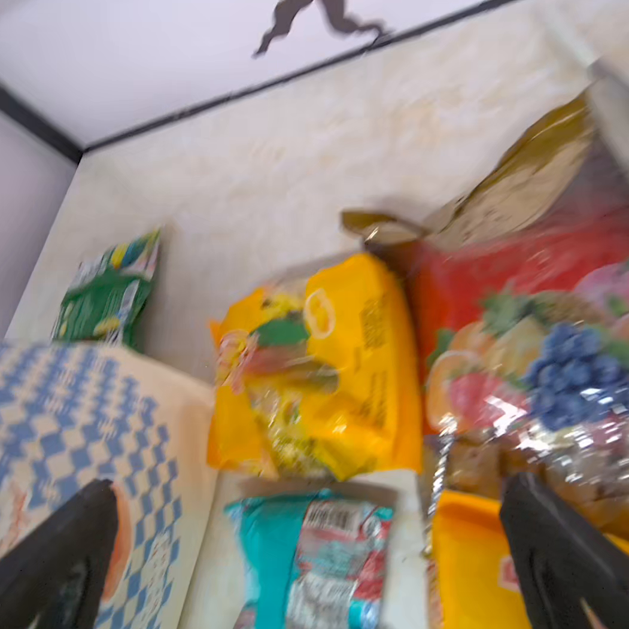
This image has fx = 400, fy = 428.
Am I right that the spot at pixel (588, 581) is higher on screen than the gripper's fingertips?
no
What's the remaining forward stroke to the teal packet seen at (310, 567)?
9.3 cm
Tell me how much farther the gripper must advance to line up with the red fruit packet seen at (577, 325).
12.1 cm
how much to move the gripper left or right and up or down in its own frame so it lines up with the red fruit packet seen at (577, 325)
right: 15.1 cm and down: 3.9 cm
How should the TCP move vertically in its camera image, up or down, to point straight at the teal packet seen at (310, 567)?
down
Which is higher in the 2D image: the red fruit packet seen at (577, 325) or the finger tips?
the red fruit packet seen at (577, 325)
